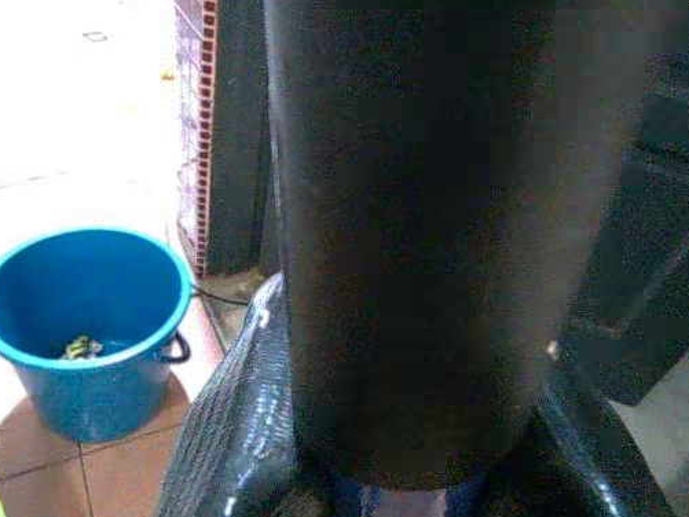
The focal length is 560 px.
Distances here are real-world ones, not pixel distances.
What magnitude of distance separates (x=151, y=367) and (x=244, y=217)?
385 millimetres

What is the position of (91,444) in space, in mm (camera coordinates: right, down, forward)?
(-395, 291, 866)

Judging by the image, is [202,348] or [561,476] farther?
[202,348]

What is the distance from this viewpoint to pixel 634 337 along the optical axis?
39.56 inches

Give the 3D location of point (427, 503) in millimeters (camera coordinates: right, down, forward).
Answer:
(9, 28, 64)

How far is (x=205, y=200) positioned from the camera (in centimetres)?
101.5

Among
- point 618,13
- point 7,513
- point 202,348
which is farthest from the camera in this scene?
point 202,348

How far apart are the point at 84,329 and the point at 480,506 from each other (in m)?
0.996

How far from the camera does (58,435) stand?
34.13 inches

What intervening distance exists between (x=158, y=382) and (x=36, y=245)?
27.5 cm

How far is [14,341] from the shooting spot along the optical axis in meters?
0.779

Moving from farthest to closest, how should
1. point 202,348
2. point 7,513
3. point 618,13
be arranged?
point 202,348 > point 7,513 > point 618,13

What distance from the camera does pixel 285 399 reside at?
0.203 ft

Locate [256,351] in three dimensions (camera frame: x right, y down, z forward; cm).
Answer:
(-1.1, 1.1, 6.7)

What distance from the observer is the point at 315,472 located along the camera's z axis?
60 millimetres

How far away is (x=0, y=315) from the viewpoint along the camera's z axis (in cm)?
76.0

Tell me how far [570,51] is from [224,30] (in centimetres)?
85.2

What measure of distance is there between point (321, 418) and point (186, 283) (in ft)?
2.579

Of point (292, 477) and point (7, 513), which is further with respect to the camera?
point (7, 513)

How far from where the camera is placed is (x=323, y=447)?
0.061m

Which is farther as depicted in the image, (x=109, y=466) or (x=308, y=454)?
(x=109, y=466)

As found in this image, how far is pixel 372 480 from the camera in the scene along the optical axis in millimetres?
61

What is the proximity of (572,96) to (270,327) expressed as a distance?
0.141 ft
